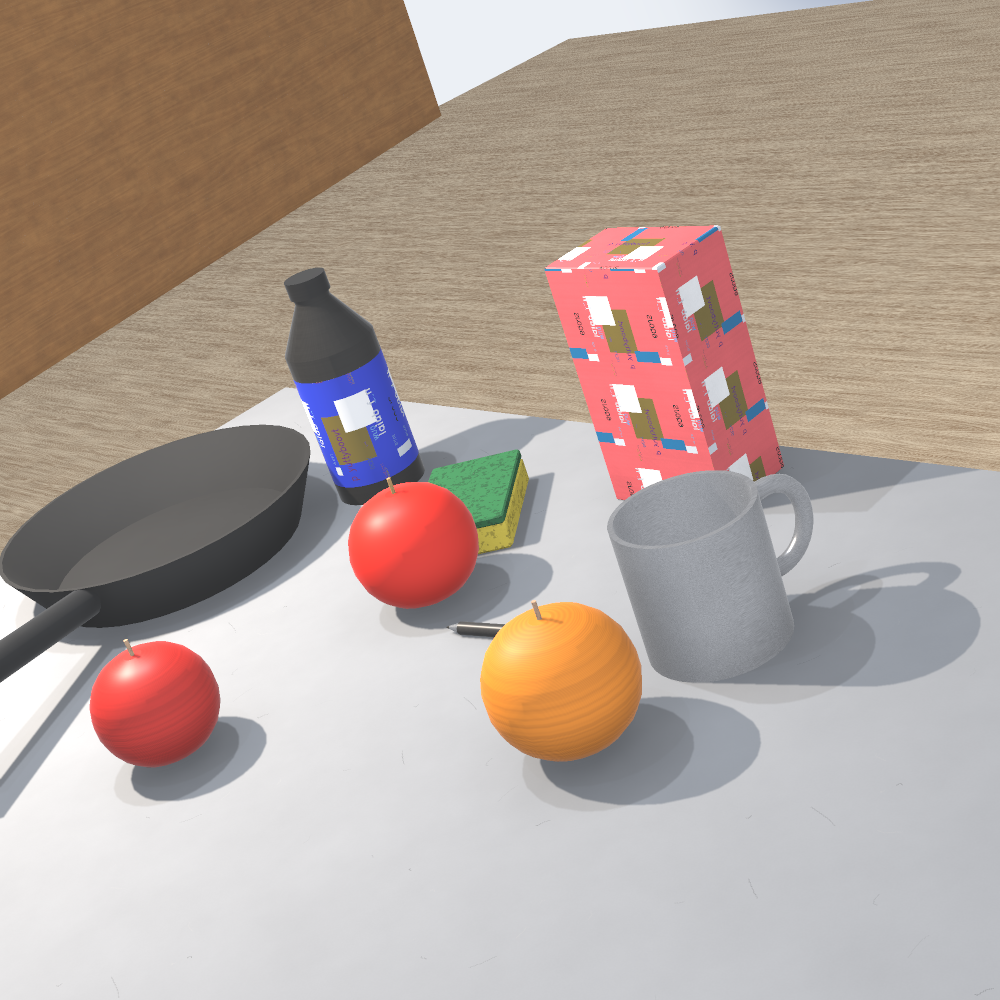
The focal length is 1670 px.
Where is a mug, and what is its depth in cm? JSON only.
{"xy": [711, 578], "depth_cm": 83.5}
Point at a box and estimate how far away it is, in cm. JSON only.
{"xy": [664, 355], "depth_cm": 98.5}
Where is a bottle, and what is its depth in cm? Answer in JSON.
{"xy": [347, 392], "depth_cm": 117.0}
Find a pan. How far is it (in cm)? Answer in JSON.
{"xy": [154, 530], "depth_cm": 128.0}
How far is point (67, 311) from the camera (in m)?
5.069
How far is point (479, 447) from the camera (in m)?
1.237
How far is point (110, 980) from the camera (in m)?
0.794
